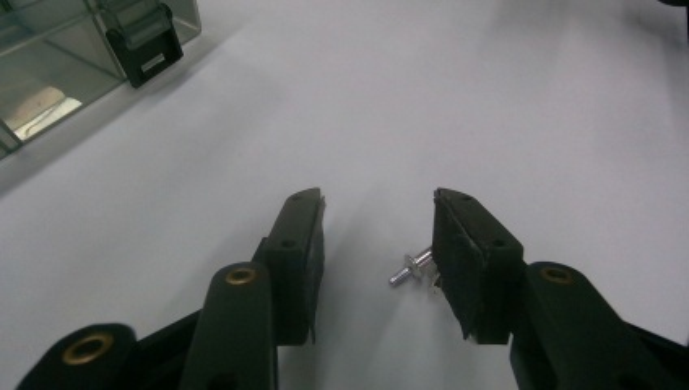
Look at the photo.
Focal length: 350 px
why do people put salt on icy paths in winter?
Salt lowers the freezing point of water, so the ice melts.

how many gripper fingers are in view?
There are two gripper fingers in view.

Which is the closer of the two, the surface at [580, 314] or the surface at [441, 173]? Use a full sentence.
For the surface at [580, 314] versus the surface at [441, 173], closer to the camera is the surface at [580, 314].

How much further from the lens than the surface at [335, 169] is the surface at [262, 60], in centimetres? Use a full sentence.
Along the optical axis, the surface at [262, 60] is offset behind the surface at [335, 169] by 3.2 cm.

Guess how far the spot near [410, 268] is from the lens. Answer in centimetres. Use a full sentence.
Measured from the camera, the spot near [410, 268] is 11.8 cm away.

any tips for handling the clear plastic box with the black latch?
Keep it level, don't squeeze hard

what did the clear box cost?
Can't tell its price from a photo

